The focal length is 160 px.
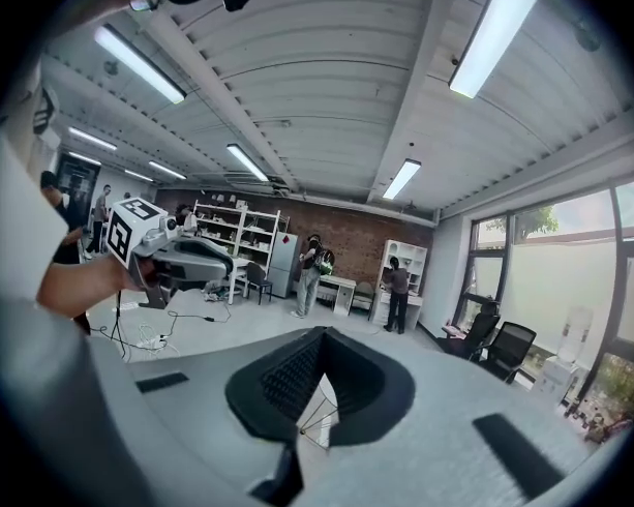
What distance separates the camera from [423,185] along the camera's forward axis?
2393mm

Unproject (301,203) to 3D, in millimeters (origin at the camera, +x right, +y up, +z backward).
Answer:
(-431, 1376, -4156)

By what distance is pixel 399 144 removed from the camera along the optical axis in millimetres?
1619

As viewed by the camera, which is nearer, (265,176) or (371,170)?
(371,170)

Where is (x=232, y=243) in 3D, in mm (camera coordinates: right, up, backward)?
(-2243, 255, -3859)

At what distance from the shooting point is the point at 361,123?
1.49 metres

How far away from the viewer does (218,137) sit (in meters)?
2.17

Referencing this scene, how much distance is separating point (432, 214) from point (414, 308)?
2.46 m

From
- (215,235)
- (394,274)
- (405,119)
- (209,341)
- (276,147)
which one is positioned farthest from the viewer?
(215,235)

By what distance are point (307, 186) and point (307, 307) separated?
3057 mm

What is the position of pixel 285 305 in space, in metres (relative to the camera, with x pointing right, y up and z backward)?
(-0.668, -1.119, -3.232)

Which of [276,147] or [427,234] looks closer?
[276,147]

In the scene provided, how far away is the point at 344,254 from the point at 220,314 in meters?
2.98

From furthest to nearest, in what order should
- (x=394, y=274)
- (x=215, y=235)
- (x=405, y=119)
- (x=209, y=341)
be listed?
(x=215, y=235) > (x=394, y=274) > (x=209, y=341) > (x=405, y=119)

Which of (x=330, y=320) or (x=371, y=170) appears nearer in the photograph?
(x=371, y=170)

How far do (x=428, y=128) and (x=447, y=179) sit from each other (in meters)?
1.17

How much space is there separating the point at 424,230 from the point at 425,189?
4.590ft

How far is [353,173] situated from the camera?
2777mm

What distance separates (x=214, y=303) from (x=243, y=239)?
7.278 ft

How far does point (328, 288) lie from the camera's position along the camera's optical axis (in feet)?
12.68

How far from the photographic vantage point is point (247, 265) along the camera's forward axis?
9.746ft

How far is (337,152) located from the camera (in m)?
2.22

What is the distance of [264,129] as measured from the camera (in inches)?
75.80
